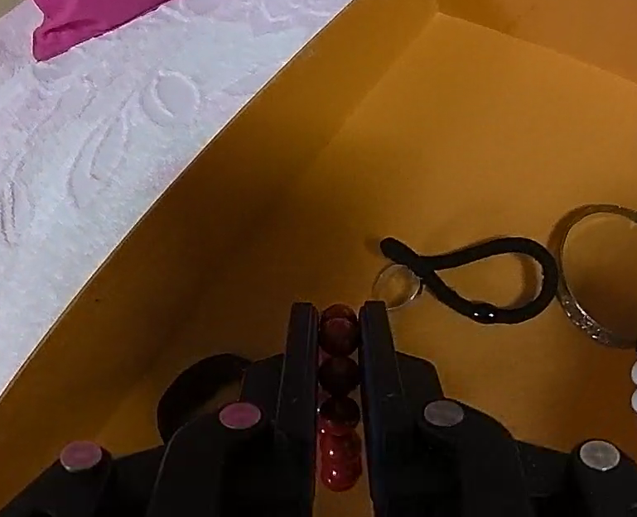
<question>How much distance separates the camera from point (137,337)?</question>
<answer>That's 6.9 in.</answer>
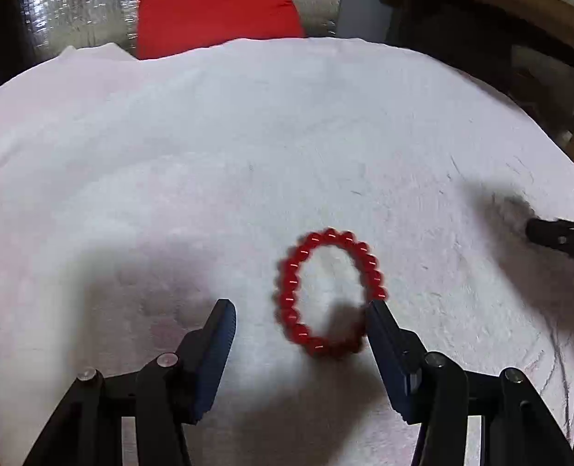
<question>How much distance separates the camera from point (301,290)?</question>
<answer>That's 5.5 in.</answer>
